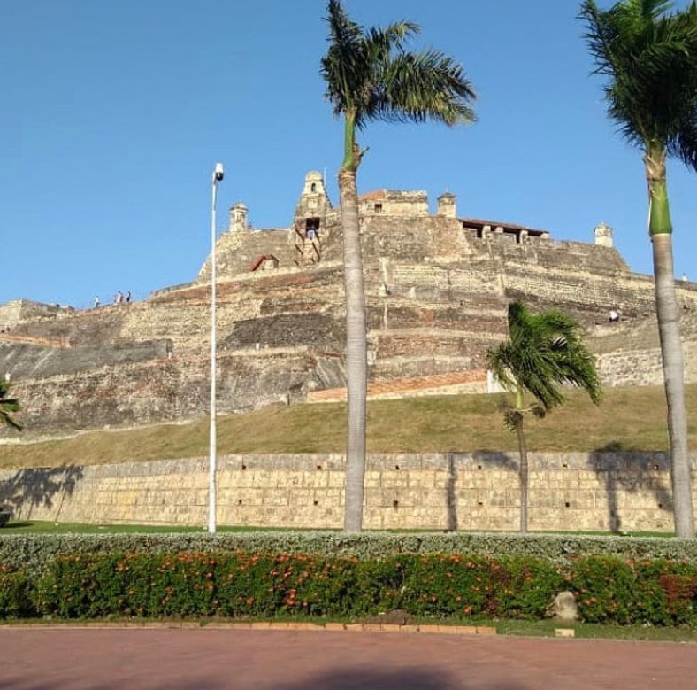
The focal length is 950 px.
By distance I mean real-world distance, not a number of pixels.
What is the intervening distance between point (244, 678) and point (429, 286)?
52.7 m

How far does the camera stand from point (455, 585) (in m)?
14.0

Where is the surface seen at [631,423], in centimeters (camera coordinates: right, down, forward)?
(945, 263, 3157)

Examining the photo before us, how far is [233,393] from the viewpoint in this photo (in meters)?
51.8

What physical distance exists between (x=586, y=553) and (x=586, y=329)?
36515 millimetres

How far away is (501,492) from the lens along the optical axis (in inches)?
1121

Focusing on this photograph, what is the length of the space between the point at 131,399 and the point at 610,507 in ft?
111

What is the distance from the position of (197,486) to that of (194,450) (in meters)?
5.02

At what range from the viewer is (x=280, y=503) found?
3102 centimetres

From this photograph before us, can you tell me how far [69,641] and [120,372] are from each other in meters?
45.5

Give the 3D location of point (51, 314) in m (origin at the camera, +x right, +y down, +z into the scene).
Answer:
(-24.78, -2.51, 79.04)

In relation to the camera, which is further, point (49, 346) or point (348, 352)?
point (49, 346)

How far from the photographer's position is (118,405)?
54.4 metres

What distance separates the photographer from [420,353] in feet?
179

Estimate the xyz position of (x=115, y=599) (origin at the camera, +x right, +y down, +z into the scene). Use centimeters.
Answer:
(-354, 385, 1430)

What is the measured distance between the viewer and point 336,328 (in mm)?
57144

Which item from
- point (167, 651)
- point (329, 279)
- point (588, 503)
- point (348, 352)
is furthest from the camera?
point (329, 279)

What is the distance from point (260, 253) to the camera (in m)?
75.4

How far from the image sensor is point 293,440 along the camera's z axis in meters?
34.9

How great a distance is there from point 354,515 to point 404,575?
322 centimetres

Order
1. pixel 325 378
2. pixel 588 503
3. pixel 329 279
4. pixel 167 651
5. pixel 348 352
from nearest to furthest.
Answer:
pixel 167 651
pixel 348 352
pixel 588 503
pixel 325 378
pixel 329 279

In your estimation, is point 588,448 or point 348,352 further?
point 588,448

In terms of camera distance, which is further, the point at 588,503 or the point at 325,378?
the point at 325,378
